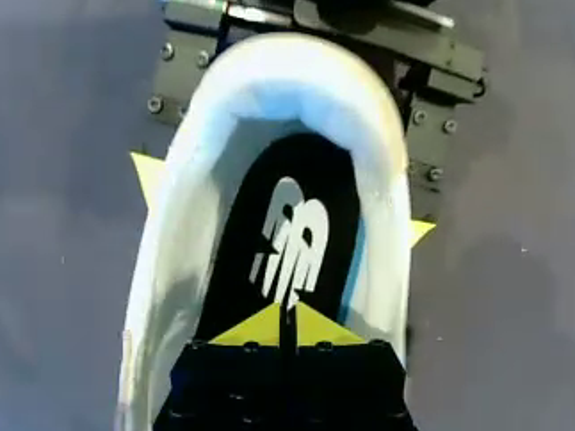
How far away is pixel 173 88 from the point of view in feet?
0.411

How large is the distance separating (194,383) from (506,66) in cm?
23.0

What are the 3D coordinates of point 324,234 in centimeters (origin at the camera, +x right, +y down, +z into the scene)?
(1.4, 0.7, 14.1)

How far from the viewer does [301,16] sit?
115 mm

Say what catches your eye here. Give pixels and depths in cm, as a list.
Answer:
- insole (301, 175): 14.5 cm

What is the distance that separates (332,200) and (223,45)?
72 millimetres

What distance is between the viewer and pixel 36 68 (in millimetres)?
189

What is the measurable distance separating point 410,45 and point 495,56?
0.117 meters

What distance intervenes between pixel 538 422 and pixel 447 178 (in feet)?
0.610

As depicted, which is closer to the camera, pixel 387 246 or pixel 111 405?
pixel 387 246

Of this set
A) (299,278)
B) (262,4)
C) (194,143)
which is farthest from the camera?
(299,278)

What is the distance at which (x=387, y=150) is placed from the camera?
0.275 ft

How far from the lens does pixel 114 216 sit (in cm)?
18.8

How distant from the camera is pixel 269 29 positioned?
0.125 m

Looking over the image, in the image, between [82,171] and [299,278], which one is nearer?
[299,278]

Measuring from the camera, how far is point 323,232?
14.1 cm

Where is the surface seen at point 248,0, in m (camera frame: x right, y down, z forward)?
(-0.015, -0.078, 0.120)

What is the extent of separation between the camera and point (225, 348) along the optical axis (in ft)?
0.293
